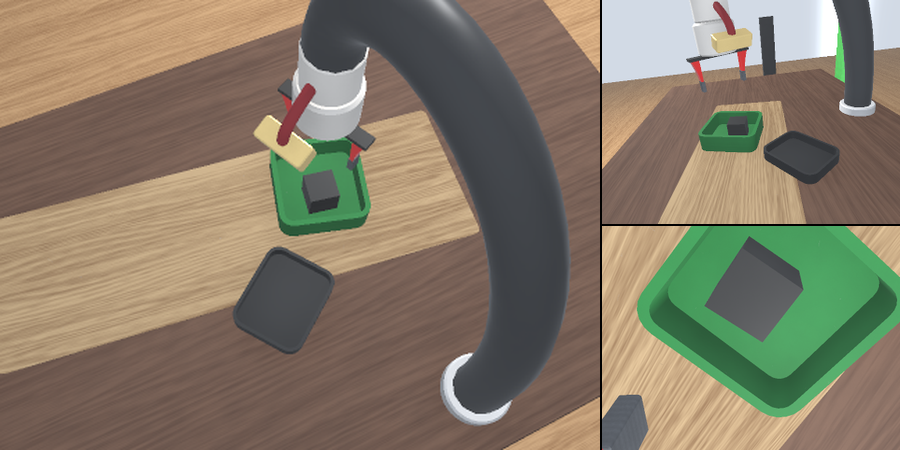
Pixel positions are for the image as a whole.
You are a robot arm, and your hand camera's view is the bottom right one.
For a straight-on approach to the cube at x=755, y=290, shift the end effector 0.010 metres to the left and 0.013 metres up.
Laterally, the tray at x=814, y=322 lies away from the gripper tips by 0.032 metres to the right.
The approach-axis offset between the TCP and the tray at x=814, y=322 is 0.131 metres.
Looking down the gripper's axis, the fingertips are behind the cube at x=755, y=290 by 0.089 metres.
